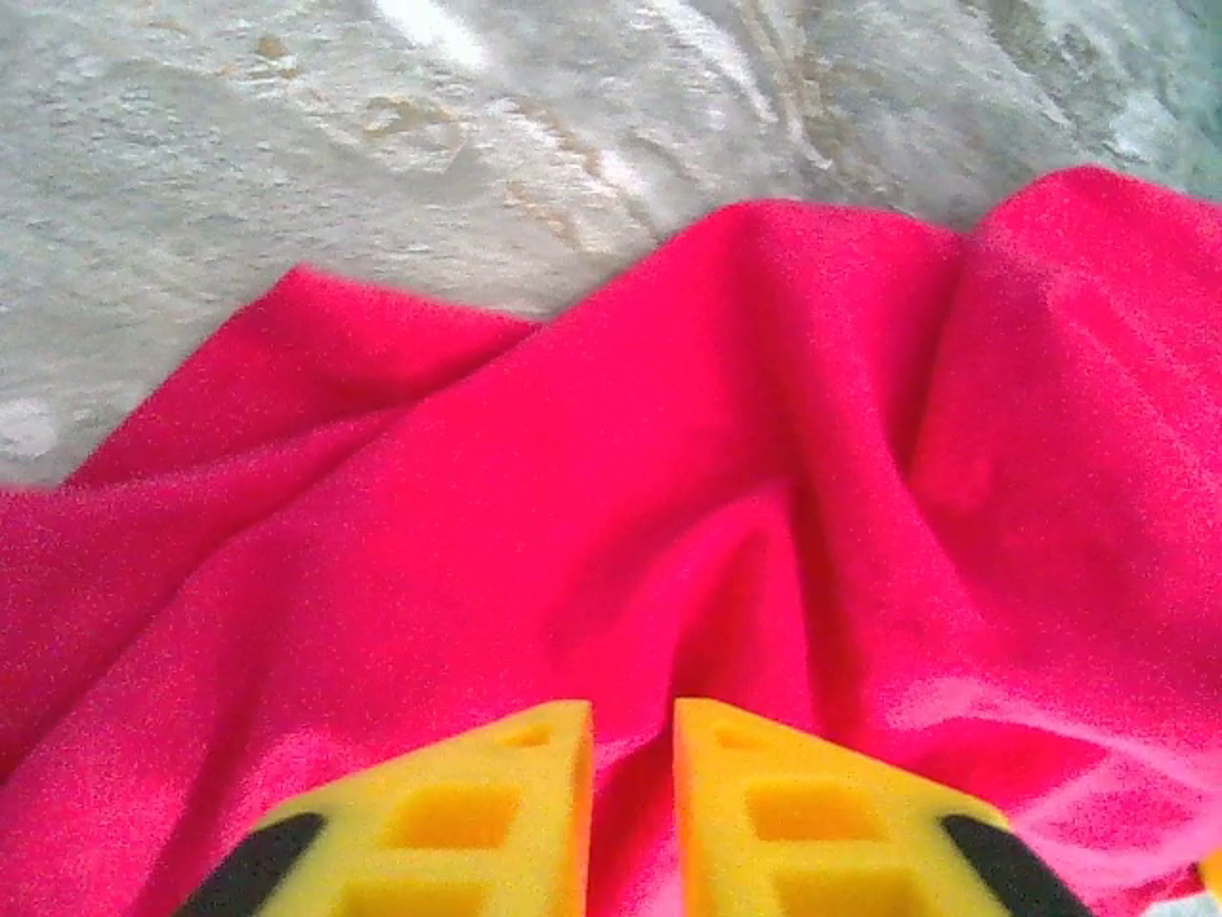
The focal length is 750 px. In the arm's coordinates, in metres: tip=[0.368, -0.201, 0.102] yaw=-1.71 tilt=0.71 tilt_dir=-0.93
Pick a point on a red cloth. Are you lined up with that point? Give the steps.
Red cloth: at (860, 476)
Where the gripper would land, going straight down: (466, 649)
Error right in the image: about 0.073 m
Error up in the image: about 0.033 m
Image right, in the arm's axes = (cos(yaw), sin(yaw)) = (cos(-1.71), sin(-1.71)) = (-0.139, -0.990)
Image up, in the arm's axes = (-sin(yaw), cos(yaw)) = (0.990, -0.139)
Move = error right * image right + error up * image up = 0.073 * (-0.139, -0.990) + 0.033 * (0.990, -0.139) = (0.023, -0.077) m
New position = tip + move = (0.368, -0.201) + (0.023, -0.077) = (0.391, -0.278) m
Length of the move = sqrt(0.023^2 + (-0.077)^2) = 0.080 m
Lined up (within 0.02 m)? 0.080 >= 0.02, so no
